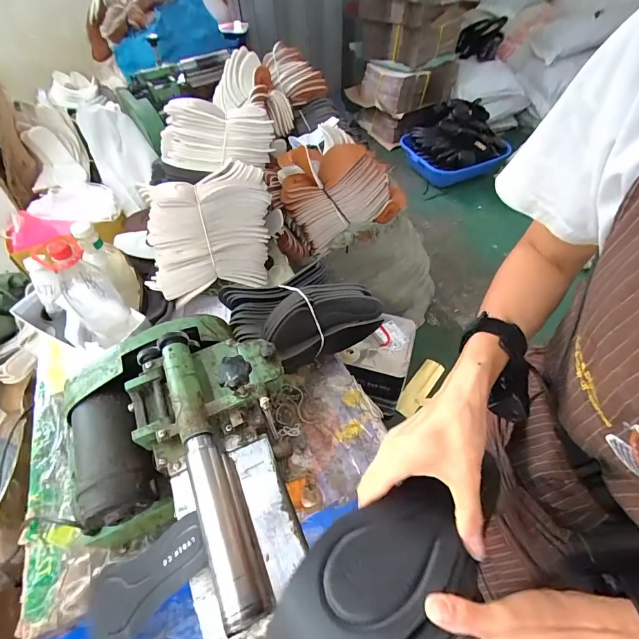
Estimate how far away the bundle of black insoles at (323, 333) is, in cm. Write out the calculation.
Opposite edges: (268, 341), (376, 298)
Real size ≈ 22.0 cm
Size in the image = √((376 - 268)² + (341 - 298)²) = 116 px
Focal length ≈ 370 px
Distance = focal length · real size / size in the image = 370 · 22.0 / 116 = 70.2 cm
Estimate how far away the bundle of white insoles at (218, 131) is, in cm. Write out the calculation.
Opposite edges: (161, 132), (273, 141)
Real size ≈ 27.9 cm
Size in the image = √((273 - 161)² + (141 - 132)²) = 112 px
Distance = focal length · real size / size in the image = 370 · 27.9 / 112 = 92.2 cm
